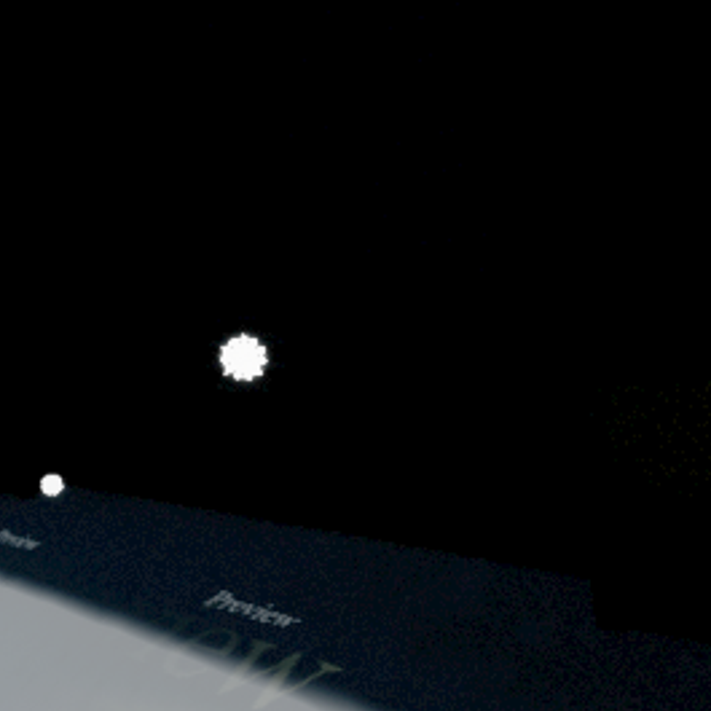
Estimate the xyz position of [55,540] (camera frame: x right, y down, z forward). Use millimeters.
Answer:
(-2073, 1291, 5636)

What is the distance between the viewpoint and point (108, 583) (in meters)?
4.77

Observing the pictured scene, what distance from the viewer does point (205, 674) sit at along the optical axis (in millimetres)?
3608

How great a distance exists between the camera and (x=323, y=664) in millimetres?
3500

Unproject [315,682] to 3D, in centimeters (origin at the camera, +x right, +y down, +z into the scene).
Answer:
(-17, 137, 338)

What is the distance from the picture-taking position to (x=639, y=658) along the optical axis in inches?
123

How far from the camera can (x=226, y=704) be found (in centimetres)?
337

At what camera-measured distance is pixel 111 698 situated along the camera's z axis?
11.7 ft

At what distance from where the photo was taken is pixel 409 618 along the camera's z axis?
374cm

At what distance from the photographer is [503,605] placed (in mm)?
3677

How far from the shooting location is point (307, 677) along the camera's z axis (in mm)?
3432
